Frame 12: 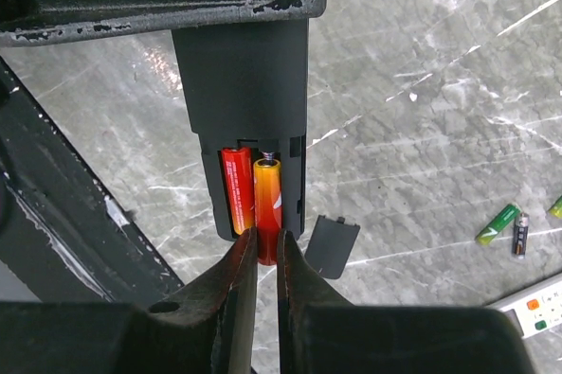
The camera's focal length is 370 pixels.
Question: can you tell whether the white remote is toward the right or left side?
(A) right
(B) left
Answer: A

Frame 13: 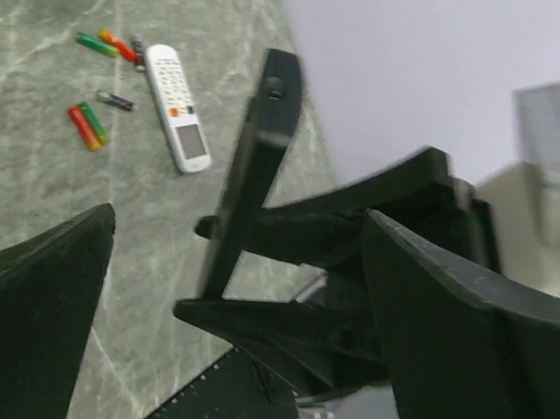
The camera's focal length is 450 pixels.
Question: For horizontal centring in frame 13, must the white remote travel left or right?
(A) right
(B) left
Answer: A

